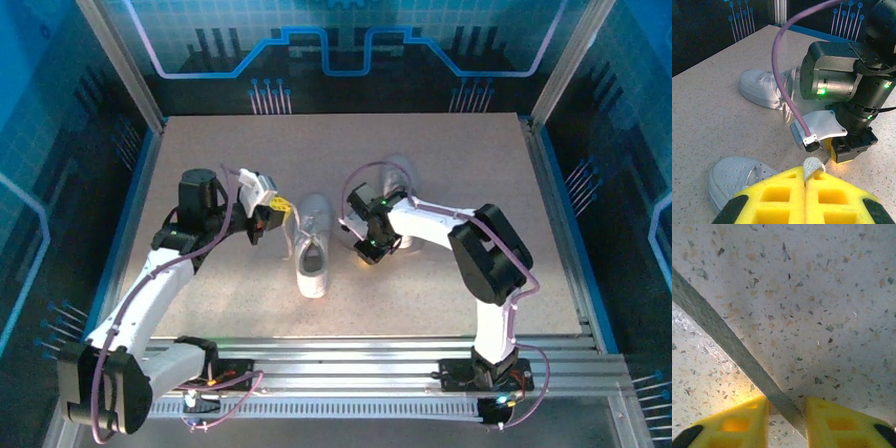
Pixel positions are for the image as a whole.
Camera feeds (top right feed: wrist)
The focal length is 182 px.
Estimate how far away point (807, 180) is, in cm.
7.6
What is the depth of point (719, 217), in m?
0.054
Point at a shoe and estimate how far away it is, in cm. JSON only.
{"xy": [733, 180], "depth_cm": 26.6}
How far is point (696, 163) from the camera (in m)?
0.341
